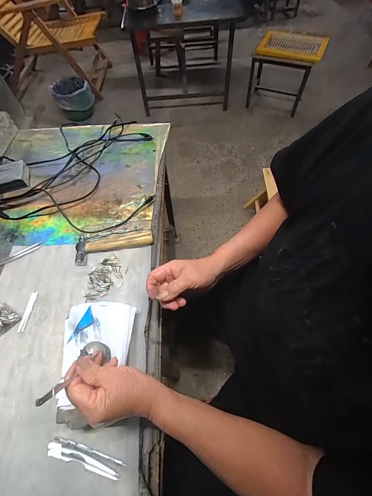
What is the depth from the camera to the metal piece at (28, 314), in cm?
44.7
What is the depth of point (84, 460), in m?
0.336
